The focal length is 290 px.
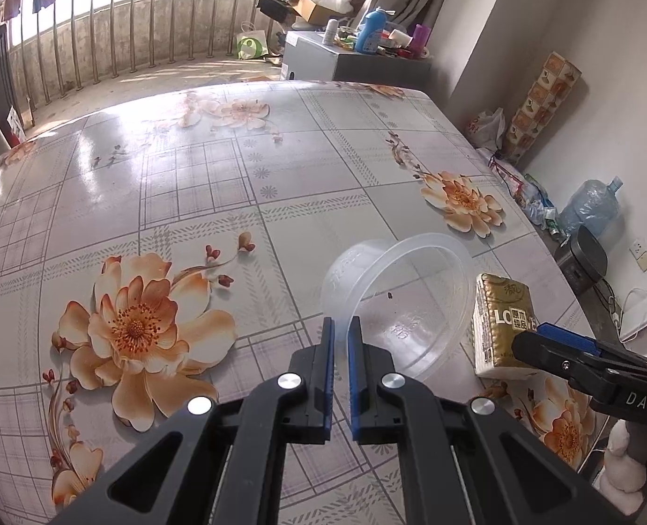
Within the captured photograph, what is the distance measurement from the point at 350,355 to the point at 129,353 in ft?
0.444

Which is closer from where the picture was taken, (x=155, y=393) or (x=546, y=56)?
(x=155, y=393)

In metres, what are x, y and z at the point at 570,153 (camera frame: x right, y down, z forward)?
(1.374, -0.609, 1.079)

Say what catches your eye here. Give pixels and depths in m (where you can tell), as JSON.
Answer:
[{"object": "clear round plastic tub", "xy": [399, 302]}, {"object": "floral-cloth counter", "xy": [190, 201], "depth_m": 0.210}]

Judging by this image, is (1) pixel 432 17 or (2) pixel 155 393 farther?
(1) pixel 432 17

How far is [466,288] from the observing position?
140 millimetres

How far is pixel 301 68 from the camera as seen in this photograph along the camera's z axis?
0.936 m

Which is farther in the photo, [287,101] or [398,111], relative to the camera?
[398,111]

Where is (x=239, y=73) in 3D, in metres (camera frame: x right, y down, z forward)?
(-0.548, -1.171, 1.459)

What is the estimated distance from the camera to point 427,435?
2.18 inches

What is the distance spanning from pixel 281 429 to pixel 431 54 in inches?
62.39

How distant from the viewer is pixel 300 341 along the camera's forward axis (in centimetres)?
16.7

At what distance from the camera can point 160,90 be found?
1.230 metres

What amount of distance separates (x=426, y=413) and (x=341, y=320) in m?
0.057

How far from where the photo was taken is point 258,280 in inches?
7.28

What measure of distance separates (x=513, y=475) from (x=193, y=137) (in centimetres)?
33.0

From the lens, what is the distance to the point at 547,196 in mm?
1302

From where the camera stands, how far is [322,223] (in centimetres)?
22.3
